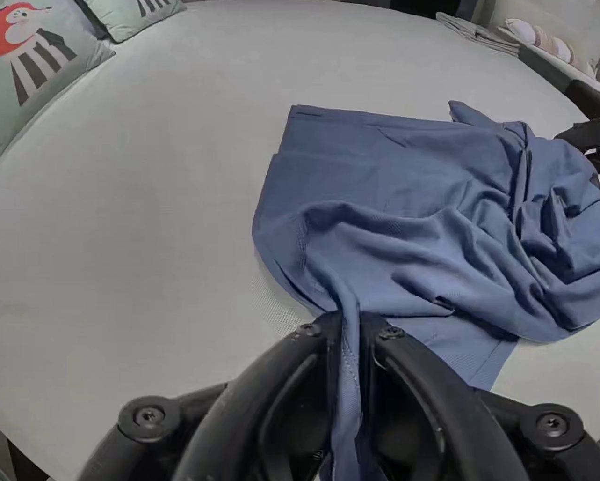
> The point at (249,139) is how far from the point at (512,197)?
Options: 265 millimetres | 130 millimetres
265 millimetres
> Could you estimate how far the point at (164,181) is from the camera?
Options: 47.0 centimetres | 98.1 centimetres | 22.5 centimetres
22.5 centimetres
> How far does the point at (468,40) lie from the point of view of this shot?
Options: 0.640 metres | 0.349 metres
0.640 metres
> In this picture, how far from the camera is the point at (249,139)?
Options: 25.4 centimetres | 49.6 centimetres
25.4 centimetres
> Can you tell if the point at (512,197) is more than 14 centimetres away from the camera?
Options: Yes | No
Yes
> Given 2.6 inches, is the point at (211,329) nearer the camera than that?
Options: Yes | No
No
